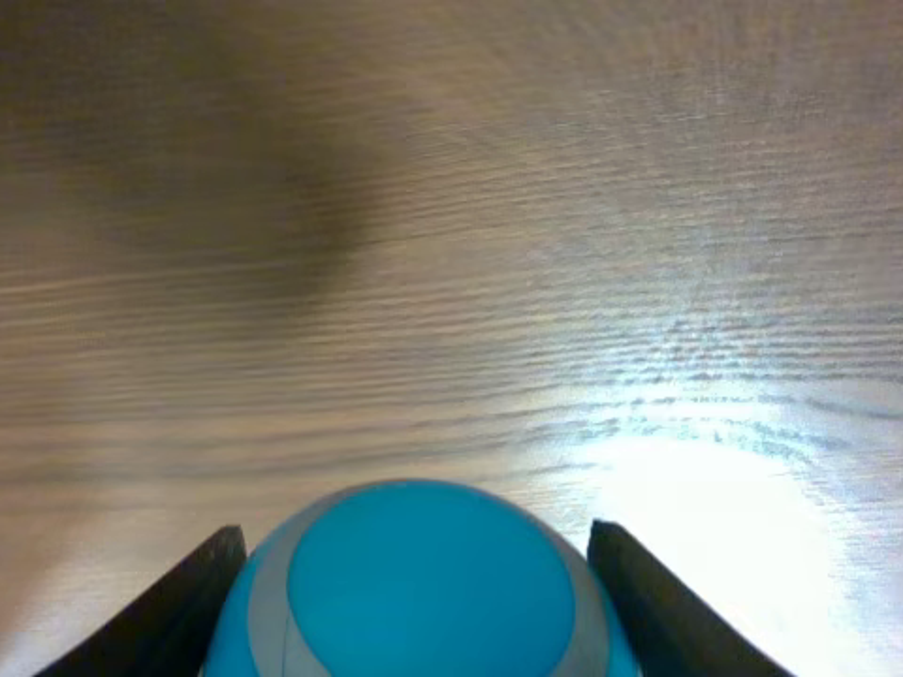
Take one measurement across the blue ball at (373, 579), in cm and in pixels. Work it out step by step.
Real span ≈ 4.3 cm
Edges: (237, 579), (595, 579)
Span in pixels = 595 - 237 = 358 px
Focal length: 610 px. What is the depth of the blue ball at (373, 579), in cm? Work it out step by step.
Depth = focal length · real span / span in pixels = 610 · 4.3 / 358 = 7.3 cm
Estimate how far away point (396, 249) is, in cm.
14.3
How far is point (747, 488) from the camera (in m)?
0.16
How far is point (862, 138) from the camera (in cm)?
13.3
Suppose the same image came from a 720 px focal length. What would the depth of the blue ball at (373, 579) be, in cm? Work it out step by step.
Depth = focal length · real span / span in pixels = 720 · 4.3 / 358 = 8.6 cm
